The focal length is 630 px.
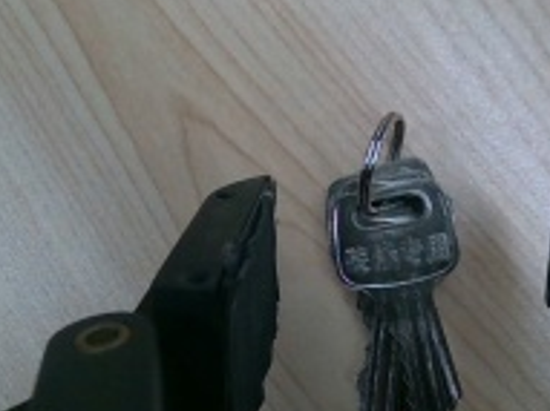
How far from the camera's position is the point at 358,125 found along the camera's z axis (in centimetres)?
13.2

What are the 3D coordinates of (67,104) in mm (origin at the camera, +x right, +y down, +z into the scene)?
(-45, -22, 144)

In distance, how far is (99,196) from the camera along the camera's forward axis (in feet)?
0.465

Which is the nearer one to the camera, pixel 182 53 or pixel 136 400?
pixel 136 400

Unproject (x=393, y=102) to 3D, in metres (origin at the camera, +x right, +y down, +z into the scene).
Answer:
(0.025, -0.022, 0.131)

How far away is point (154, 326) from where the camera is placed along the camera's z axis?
0.240ft

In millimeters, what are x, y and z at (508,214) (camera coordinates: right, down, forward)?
(49, 2, 126)

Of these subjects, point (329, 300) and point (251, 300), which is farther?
point (329, 300)

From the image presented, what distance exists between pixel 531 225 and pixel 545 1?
4.8 centimetres

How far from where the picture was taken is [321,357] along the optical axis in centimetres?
13.1

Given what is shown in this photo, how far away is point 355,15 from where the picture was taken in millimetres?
134

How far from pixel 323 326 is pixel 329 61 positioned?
0.185 feet

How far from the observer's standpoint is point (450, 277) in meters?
0.127

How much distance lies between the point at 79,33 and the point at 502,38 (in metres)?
0.093

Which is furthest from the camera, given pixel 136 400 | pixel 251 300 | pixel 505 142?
pixel 505 142

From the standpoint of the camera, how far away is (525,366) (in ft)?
0.405

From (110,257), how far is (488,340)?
0.082 m

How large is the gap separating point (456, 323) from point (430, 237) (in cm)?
2.2

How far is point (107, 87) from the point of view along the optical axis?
0.469 ft

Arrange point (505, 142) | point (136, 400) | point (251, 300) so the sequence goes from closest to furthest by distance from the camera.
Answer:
point (136, 400) < point (251, 300) < point (505, 142)

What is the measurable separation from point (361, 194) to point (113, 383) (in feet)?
0.224

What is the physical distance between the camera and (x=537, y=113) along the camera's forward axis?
4.95 inches
